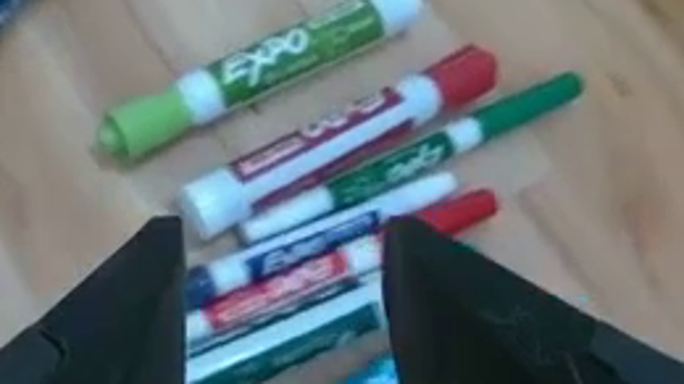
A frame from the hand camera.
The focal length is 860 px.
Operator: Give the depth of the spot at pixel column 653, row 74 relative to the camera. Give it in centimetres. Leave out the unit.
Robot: 34
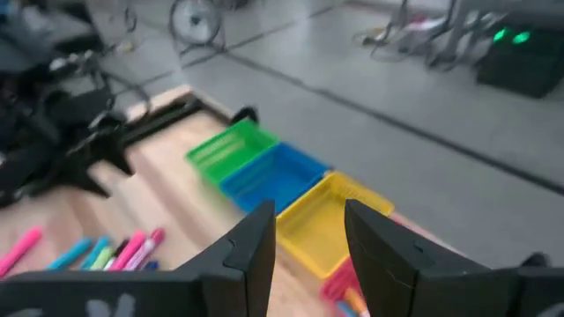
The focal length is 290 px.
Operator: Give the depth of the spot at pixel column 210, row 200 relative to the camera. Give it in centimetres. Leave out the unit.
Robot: 53
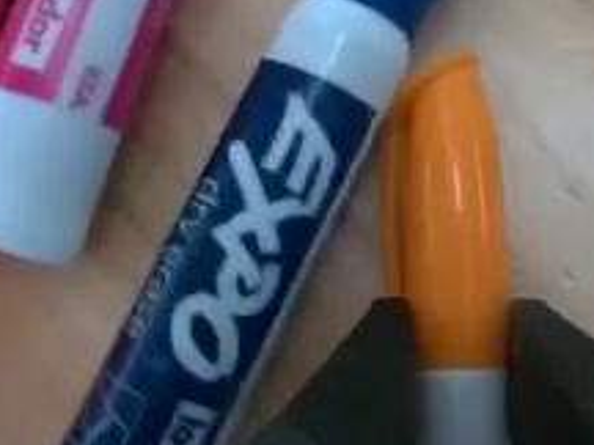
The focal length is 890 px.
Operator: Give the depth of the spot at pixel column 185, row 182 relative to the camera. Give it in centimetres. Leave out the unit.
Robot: 12
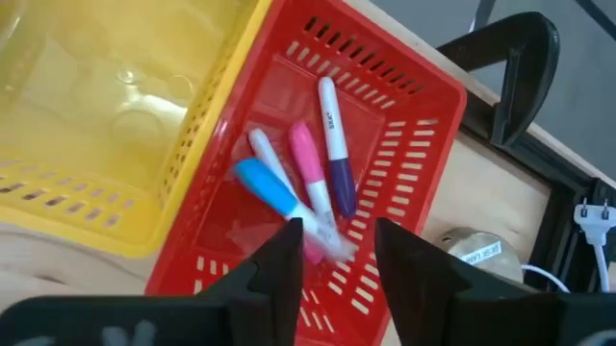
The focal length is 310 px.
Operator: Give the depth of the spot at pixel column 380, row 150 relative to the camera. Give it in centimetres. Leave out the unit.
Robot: 21
